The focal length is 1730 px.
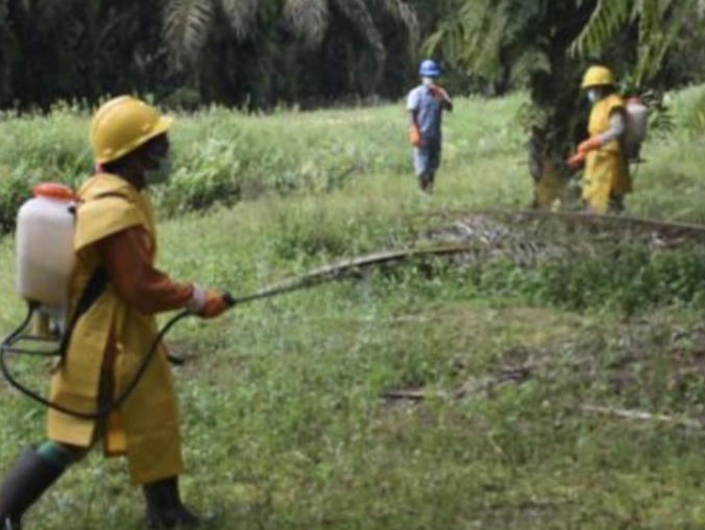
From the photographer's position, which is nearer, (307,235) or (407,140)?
(307,235)

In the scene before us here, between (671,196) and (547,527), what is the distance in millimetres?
10902

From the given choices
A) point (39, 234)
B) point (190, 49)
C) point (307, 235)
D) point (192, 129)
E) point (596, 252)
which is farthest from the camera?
point (190, 49)

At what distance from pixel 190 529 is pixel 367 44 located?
99.3 feet

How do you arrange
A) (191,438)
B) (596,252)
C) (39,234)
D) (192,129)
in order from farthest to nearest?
(192,129)
(596,252)
(191,438)
(39,234)

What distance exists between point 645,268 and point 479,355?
2018mm

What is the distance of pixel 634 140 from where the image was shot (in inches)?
541

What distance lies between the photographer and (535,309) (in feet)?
35.7

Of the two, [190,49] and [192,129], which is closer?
[192,129]

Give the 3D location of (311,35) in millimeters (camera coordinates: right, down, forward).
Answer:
(-766, -4248, 31934)

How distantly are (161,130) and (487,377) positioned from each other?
3.20 meters

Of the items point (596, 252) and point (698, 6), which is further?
point (596, 252)

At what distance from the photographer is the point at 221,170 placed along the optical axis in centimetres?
2086

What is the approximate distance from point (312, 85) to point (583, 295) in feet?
92.9

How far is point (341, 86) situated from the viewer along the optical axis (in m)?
39.4

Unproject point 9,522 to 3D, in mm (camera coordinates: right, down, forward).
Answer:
(-1201, 901, 6055)

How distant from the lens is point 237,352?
10092 mm

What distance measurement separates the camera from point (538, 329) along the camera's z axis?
10.2 m

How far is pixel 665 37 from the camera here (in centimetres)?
847

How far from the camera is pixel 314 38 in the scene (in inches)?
1279

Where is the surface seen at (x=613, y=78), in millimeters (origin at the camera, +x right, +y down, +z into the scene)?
(2134, -1529, 14155)

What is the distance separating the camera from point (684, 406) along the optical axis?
27.3ft

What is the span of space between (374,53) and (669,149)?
50.9 feet
